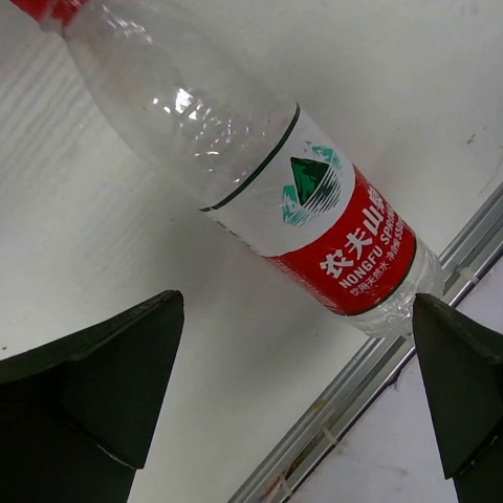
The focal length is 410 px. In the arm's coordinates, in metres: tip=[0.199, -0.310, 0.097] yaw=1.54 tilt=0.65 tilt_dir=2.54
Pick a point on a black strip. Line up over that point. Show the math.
Black strip: pixel (291, 126)
Spot straight below the gripper: (263, 262)
Gap right in the image ≈ 0.010 m
Gap up in the image ≈ 0.059 m
Image right, in the arm's axes = (cos(yaw), sin(yaw)) = (cos(1.54), sin(1.54)) = (0.031, 1.000)
Image up, in the arm's axes = (-sin(yaw), cos(yaw)) = (-1.000, 0.031)
Move = gap right * image right + gap up * image up = 0.010 * (0.031, 1.000) + 0.059 * (-1.000, 0.031) = (-0.059, 0.012) m
New position = tip + move = (0.199, -0.310) + (-0.059, 0.012) = (0.140, -0.298) m
Distance to move = sqrt((-0.059)^2 + 0.012^2) = 0.060 m
Already lined up (within 0.02 m)? 0.060 >= 0.02, so no
